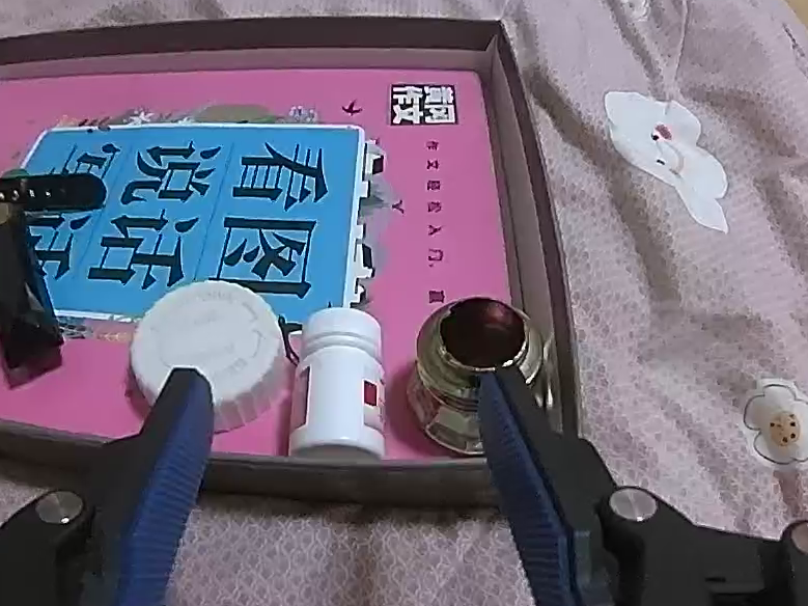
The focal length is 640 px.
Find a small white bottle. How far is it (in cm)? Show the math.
Location: (336, 422)
Opposite edges: (295, 384), (384, 384)
Size in the image = 384 - 295 = 89 px
Real size ~ 2.5 cm
Distance from the camera = focal length * real size / size in the image = 640 * 2.5 / 89 = 18.0 cm
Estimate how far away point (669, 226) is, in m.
0.234
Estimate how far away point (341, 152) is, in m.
0.282
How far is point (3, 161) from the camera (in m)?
0.289
